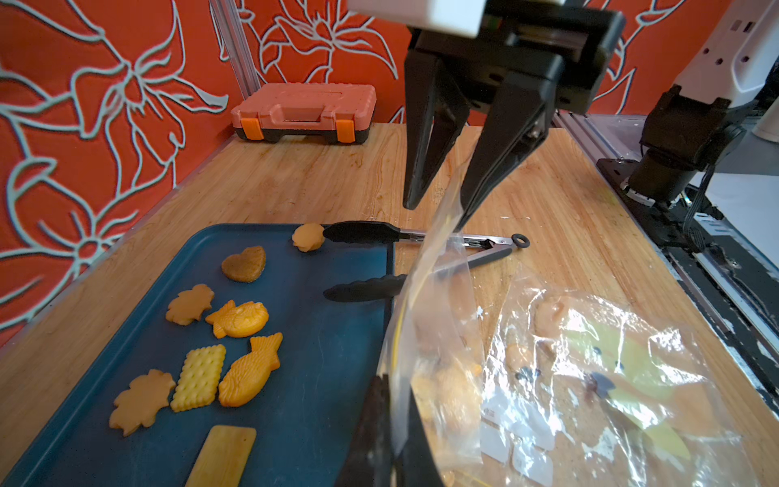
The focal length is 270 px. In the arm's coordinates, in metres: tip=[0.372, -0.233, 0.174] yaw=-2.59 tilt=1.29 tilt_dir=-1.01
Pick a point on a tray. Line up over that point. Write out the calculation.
Tray: at (329, 359)
Spot straight below the gripper: (405, 471)
Error right in the image ~ -0.068 m
Error up in the image ~ 0.077 m
Image right, in the arm's axes = (cos(yaw), sin(yaw)) = (cos(-2.59), sin(-2.59)) = (-0.852, -0.524)
Image up, in the arm's axes = (-sin(yaw), cos(yaw)) = (0.524, -0.852)
Move = error right * image right + error up * image up = -0.068 * (-0.852, -0.524) + 0.077 * (0.524, -0.852) = (0.098, -0.030) m
Goal = tip + move = (0.372, -0.233) + (0.098, -0.030) = (0.470, -0.263) m
Length of the move = sqrt(0.098**2 + (-0.030)**2) = 0.102 m
Lined up before moving (within 0.02 m)? 0.102 >= 0.02, so no
